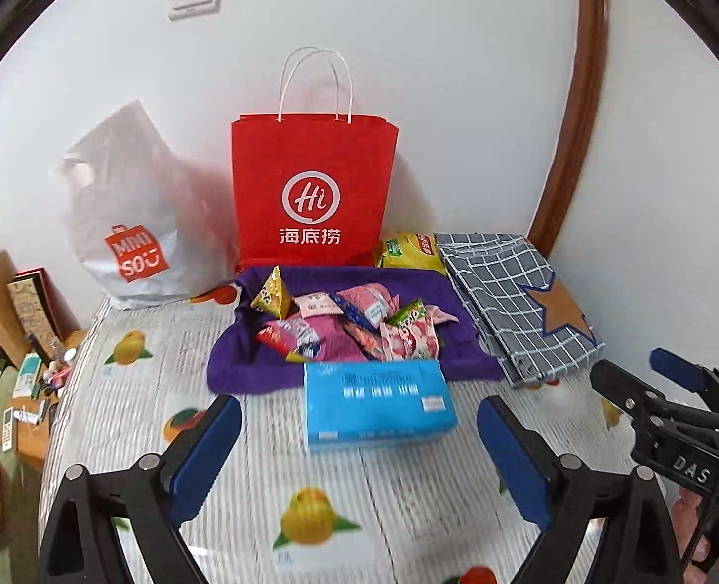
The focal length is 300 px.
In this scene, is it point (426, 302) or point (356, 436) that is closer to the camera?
point (356, 436)

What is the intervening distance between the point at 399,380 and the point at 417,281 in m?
0.251

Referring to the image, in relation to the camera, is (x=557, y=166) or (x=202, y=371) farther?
(x=557, y=166)

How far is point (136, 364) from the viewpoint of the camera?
332 millimetres

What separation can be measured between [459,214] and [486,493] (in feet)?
1.825

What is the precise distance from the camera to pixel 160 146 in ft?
1.019

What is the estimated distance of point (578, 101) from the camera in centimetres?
45.7

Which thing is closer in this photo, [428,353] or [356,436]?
[356,436]

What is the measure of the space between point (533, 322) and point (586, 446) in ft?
0.791

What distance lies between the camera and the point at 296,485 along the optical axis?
25.7 centimetres

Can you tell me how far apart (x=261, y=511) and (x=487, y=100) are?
74.3 cm

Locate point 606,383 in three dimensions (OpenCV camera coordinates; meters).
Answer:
(0.136, 0.047, 0.120)

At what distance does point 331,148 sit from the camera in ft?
1.256

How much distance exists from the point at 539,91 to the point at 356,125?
18.55 inches

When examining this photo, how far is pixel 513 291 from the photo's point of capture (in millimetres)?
532

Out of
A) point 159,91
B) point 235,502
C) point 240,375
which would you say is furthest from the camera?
point 159,91

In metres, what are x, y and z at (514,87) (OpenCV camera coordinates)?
(0.320, -0.436, 0.466)

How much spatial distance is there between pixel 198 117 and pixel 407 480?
609mm

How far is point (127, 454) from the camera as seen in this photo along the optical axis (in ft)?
0.767

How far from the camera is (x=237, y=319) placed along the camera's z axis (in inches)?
14.63

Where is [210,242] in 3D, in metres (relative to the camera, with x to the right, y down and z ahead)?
(-0.231, -0.080, 0.430)

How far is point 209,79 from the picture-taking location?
36.5 cm

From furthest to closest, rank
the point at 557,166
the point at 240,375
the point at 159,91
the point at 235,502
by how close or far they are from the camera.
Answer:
the point at 557,166 > the point at 159,91 > the point at 240,375 > the point at 235,502
